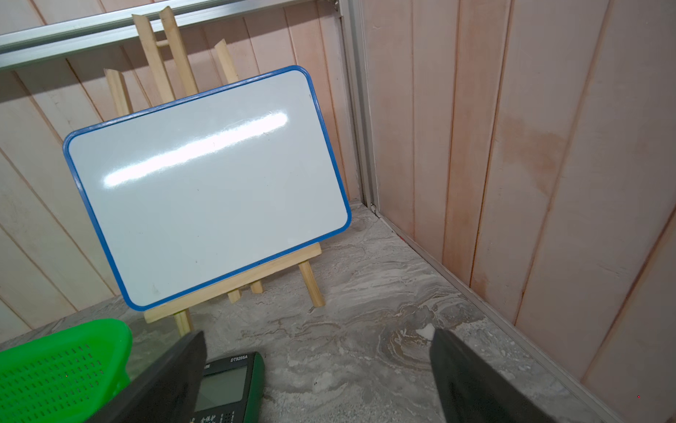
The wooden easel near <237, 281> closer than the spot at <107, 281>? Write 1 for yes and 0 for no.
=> 1
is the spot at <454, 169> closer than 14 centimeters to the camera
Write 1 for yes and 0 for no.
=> 0
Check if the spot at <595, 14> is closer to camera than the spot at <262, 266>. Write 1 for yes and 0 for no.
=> 1
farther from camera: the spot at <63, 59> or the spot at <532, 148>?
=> the spot at <63, 59>
